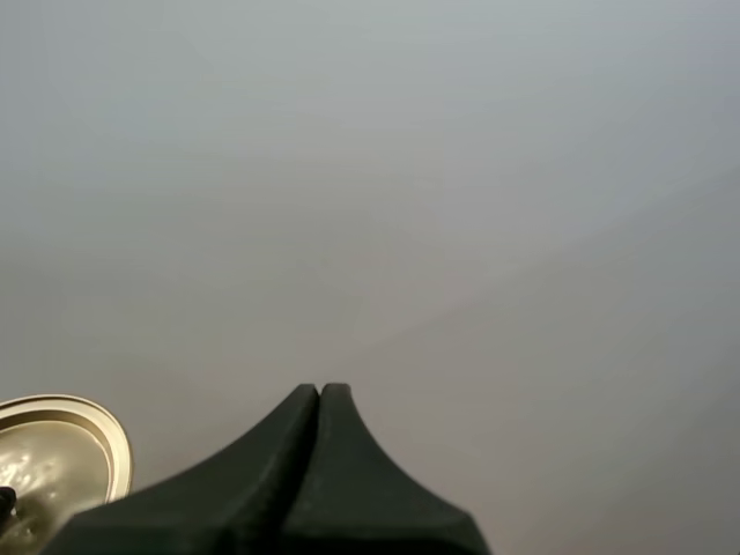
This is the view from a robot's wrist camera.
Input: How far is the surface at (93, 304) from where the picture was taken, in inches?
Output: 17.2 inches
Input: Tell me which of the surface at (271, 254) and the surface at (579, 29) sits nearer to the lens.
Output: the surface at (579, 29)
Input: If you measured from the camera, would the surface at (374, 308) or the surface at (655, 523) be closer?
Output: the surface at (374, 308)
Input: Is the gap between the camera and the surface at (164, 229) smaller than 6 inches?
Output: no
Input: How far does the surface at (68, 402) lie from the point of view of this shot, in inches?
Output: 13.8 inches
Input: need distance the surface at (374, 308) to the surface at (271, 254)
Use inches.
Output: 4.1 inches
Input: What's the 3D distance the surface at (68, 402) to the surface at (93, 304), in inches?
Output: 4.7 inches
